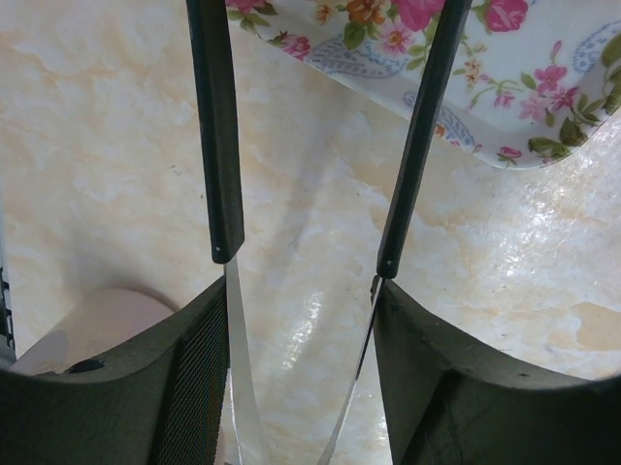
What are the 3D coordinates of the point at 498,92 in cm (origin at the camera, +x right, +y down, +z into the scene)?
(6.9, -5.2, 15.5)

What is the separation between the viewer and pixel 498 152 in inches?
6.08

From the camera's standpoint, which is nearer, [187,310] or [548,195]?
[187,310]

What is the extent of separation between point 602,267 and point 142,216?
223 mm

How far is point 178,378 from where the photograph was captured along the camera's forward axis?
78mm

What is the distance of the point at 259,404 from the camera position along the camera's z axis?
283 mm

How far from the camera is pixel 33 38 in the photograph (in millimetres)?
186

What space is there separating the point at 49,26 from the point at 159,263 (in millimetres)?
126

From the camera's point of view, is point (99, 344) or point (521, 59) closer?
point (521, 59)

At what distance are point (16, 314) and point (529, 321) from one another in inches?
12.90

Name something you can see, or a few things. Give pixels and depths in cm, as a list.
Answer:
- mat [565, 87]: 15.0 cm

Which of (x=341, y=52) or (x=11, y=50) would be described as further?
(x=11, y=50)

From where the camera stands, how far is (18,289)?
0.910 ft

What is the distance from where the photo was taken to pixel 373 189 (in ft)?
0.62

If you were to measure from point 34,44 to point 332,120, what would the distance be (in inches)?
5.57

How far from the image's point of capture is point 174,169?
20.5 cm

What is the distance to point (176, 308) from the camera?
0.25 metres

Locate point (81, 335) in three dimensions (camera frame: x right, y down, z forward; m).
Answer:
(-0.119, 0.054, 0.216)
